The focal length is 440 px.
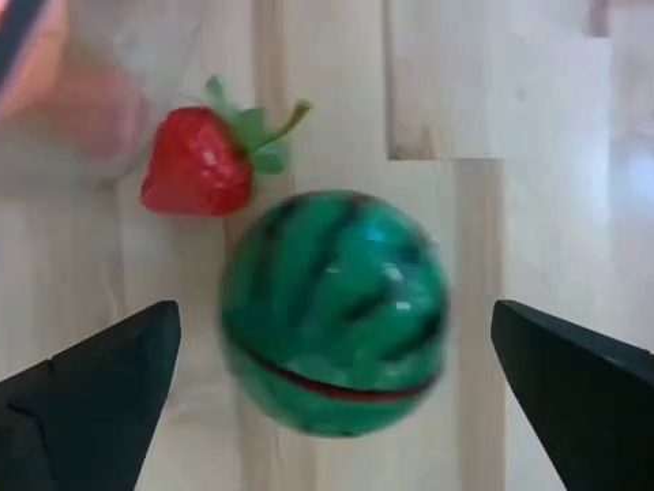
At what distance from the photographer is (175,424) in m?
0.144

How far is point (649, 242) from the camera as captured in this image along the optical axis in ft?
0.585

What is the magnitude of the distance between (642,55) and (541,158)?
0.189 ft

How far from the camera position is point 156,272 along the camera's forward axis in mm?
139

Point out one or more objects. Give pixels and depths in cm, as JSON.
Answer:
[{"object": "blurred dark green watermelon ball", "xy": [330, 313], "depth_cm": 10.1}, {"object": "strawberry", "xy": [200, 161], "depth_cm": 11.4}]

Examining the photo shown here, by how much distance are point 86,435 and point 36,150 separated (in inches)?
3.94

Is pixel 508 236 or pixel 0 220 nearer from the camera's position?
pixel 0 220

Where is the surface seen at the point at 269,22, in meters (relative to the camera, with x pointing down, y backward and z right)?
(-0.072, -0.141, -0.019)

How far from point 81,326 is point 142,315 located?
0.058m

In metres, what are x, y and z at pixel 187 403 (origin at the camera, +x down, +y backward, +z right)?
(0.052, -0.144, -0.046)

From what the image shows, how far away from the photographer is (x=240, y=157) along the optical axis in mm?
121

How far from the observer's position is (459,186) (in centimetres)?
15.9

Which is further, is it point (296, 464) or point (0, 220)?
point (296, 464)

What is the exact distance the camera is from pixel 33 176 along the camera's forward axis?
0.425 feet

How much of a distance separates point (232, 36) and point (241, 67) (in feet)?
0.033

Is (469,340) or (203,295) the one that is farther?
(469,340)

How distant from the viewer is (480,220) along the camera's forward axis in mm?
162

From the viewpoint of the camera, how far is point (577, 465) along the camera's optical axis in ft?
0.273
